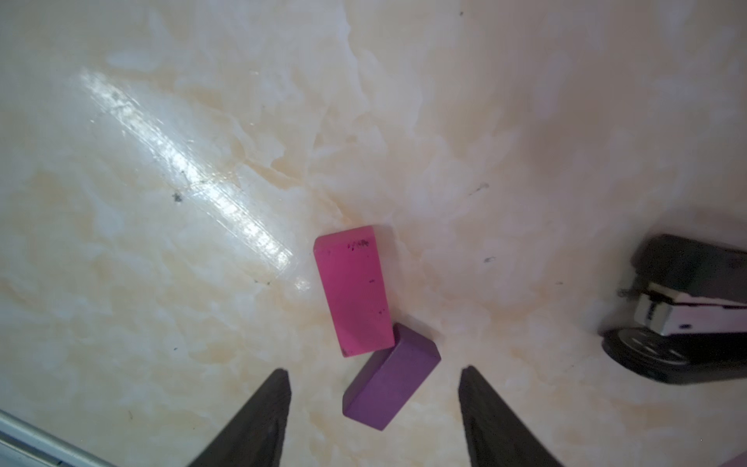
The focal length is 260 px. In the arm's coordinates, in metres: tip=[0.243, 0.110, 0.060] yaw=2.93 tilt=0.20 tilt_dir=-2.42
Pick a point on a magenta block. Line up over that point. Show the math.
Magenta block: pixel (355, 292)
Spot straight below the gripper: (362, 318)
Error right in the picture ≈ -0.004 m
Error up in the picture ≈ 0.014 m
Picture right, in the arm's axes = (cos(yaw), sin(yaw)) = (cos(2.93), sin(2.93)) = (-0.978, 0.210)
Picture up, in the arm's axes = (-sin(yaw), cos(yaw)) = (-0.210, -0.978)
Move = error right · picture right + error up · picture up = -0.004 · (-0.978, 0.210) + 0.014 · (-0.210, -0.978) = (0.001, -0.015) m
New position = tip + move = (0.243, 0.110) + (0.001, -0.015) = (0.244, 0.095) m
Length of the move = √(0.001² + (-0.015)²) = 0.015 m
Lined up before moving (within 0.02 m)? 0.015 < 0.02, so yes
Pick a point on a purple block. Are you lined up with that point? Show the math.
Purple block: pixel (390, 378)
Spot straight below the gripper: (362, 318)
Error right in the picture ≈ 0.015 m
Error up in the picture ≈ -0.039 m
Picture right, in the arm's axes = (cos(yaw), sin(yaw)) = (cos(2.93), sin(2.93)) = (-0.978, 0.210)
Picture up, in the arm's axes = (-sin(yaw), cos(yaw)) = (-0.210, -0.978)
Move = error right · picture right + error up · picture up = 0.015 · (-0.978, 0.210) + (-0.039) · (-0.210, -0.978) = (-0.006, 0.041) m
New position = tip + move = (0.243, 0.110) + (-0.006, 0.041) = (0.237, 0.151) m
Length of the move = √((-0.006)² + 0.041²) = 0.041 m
Lined up (within 0.02 m)? 0.041 ≥ 0.02, so no
